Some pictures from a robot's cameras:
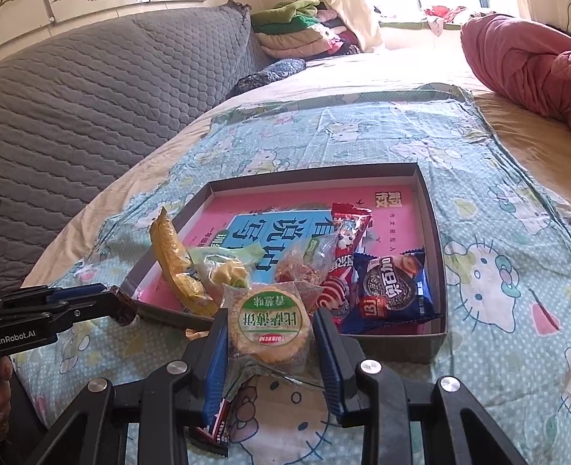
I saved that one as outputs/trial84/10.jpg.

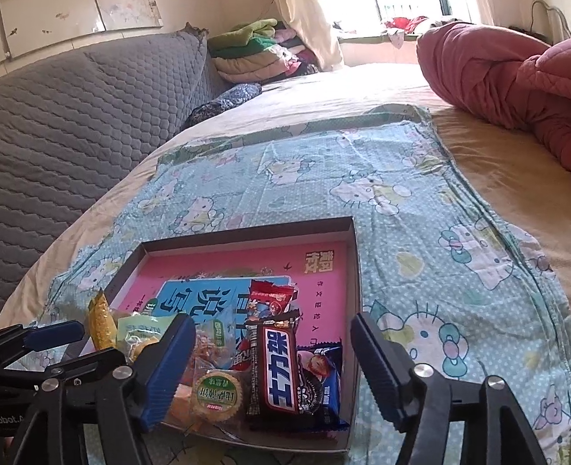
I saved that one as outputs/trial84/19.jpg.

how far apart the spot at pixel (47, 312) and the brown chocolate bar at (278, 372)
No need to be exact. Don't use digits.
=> Forty-five centimetres.
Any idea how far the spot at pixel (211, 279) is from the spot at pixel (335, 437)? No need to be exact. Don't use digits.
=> Twenty-two centimetres.
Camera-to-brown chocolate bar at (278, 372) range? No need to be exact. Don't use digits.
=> Fifteen centimetres.
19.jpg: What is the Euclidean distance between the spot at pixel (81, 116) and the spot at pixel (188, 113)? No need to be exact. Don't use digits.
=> Sixty-one centimetres.
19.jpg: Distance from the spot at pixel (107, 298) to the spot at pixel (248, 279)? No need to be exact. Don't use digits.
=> Nineteen centimetres.
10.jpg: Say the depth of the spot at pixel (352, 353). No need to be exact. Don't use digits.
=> Nine centimetres.
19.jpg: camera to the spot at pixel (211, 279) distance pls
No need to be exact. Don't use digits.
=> Thirty centimetres.
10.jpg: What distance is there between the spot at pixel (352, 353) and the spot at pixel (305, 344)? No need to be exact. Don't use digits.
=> Two centimetres.
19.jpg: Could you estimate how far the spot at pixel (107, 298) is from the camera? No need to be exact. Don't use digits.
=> Twenty-nine centimetres.
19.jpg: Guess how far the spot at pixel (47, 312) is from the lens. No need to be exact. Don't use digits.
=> Thirty-two centimetres.
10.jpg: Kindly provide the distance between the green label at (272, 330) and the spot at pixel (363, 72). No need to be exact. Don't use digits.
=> One hundred nine centimetres.
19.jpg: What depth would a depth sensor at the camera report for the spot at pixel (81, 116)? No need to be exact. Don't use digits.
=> Sixty-six centimetres.
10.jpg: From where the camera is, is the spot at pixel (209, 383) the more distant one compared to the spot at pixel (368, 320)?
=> No.
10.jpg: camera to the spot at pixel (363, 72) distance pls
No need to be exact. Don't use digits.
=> Ninety centimetres.
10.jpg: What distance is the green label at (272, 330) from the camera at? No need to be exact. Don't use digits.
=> Ten centimetres.
